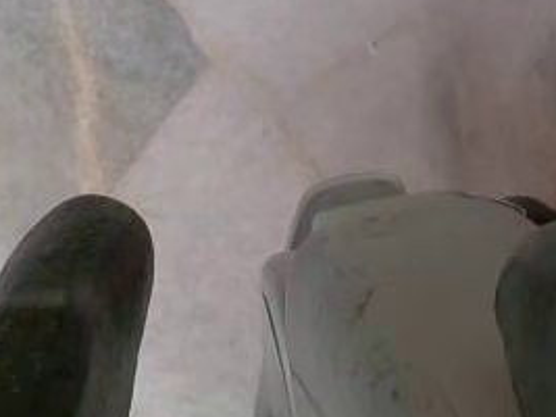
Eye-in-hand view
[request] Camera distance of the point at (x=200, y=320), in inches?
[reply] Its depth is about 20.9 inches.
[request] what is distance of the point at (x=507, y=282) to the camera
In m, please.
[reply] Roughly 0.097 meters from the viewpoint.
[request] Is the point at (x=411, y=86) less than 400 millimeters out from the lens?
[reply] no
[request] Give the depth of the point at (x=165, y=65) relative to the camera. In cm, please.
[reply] The camera is 54.7 centimeters from the point at (x=165, y=65).
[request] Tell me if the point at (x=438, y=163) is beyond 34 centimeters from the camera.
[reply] yes
